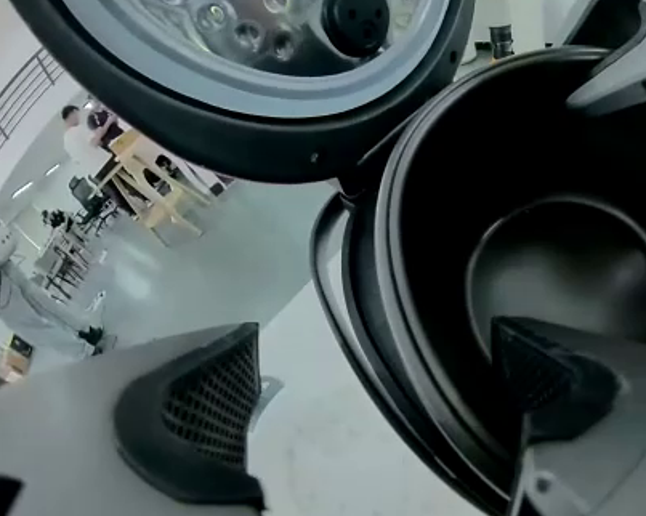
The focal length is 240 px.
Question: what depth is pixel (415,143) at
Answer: That's 0.107m.

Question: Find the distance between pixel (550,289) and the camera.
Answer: The depth is 0.126m.

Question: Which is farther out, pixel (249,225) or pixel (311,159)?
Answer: The farther one is pixel (249,225).

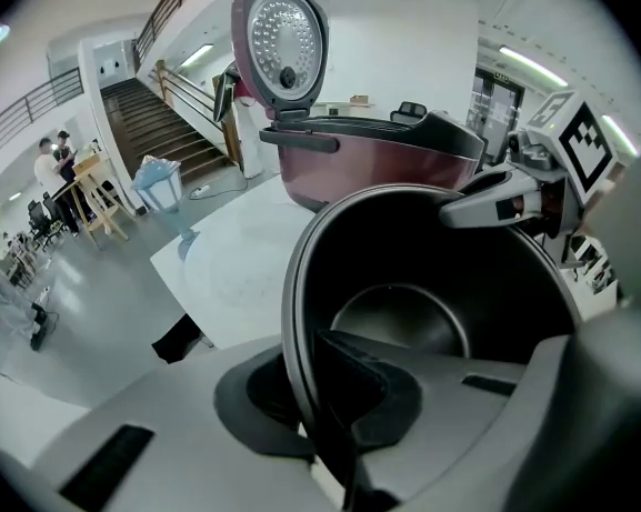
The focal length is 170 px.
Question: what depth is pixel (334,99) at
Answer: That's 1.972m.

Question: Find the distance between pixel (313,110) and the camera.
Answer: The depth is 1.962m.

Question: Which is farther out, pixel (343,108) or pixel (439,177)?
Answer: The farther one is pixel (343,108).

